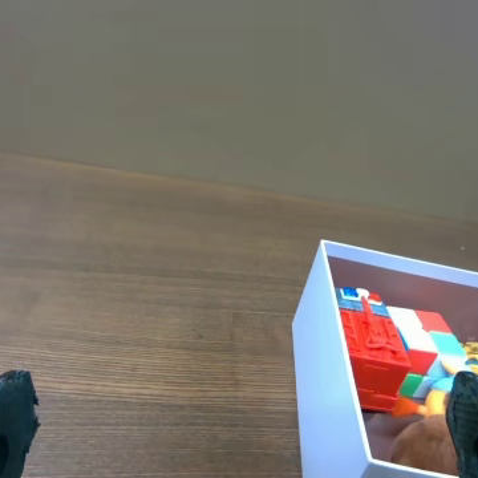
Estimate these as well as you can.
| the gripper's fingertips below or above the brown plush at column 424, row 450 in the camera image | above |
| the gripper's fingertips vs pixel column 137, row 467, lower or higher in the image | higher |
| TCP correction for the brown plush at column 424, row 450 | right 0.101 m, down 0.138 m |
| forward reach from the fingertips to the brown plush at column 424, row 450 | 0.092 m |
